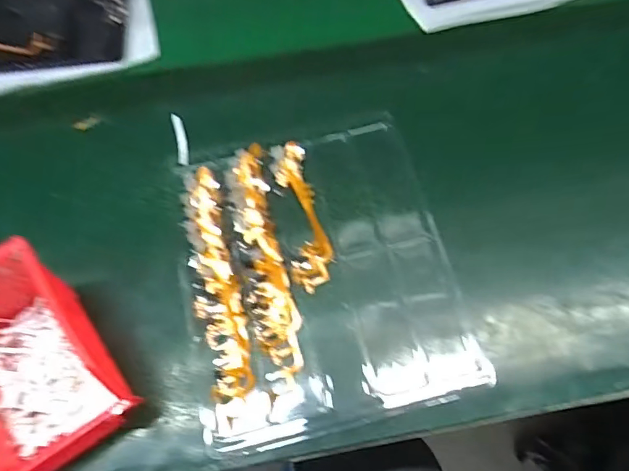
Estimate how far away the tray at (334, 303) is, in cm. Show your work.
Opposite edges: (332, 132), (332, 432)
Actual span: about 25.4 cm
Span in the image = 432 - 132 = 300 px
Focal length: about 460 px
Depth = focal length * actual span / span in the image = 460 * 25.4 / 300 = 38.9 cm
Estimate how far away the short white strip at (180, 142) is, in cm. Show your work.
Opposite edges: (176, 113), (185, 166)
Actual span: about 5.0 cm
Span in the image = sqrt((185 - 176)^2 + (166 - 113)^2) = 54 px
Depth = focal length * actual span / span in the image = 460 * 5.0 / 54 = 42.6 cm
